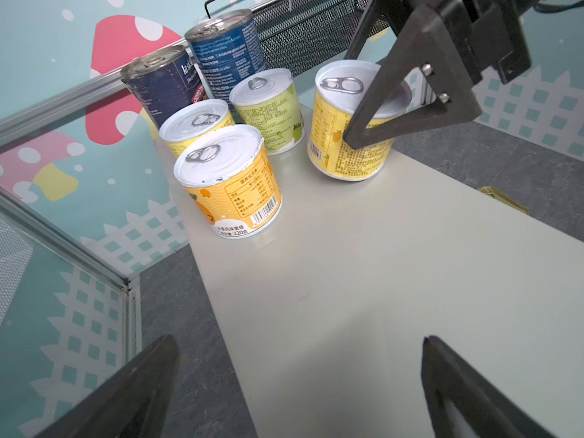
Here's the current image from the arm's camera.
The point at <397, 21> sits 0.185 metres from the camera.
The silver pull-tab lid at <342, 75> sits 0.191 metres from the camera.
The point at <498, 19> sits 0.113 metres from the camera.
